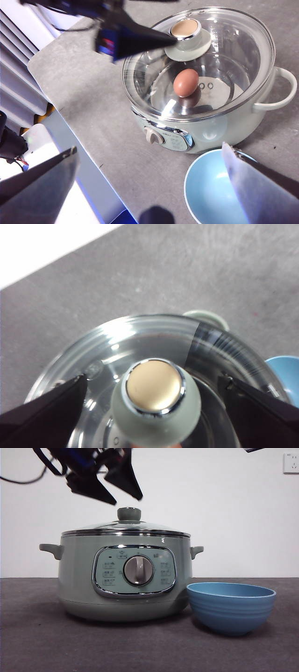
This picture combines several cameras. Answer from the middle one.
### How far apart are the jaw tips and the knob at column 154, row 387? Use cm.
1.8 cm

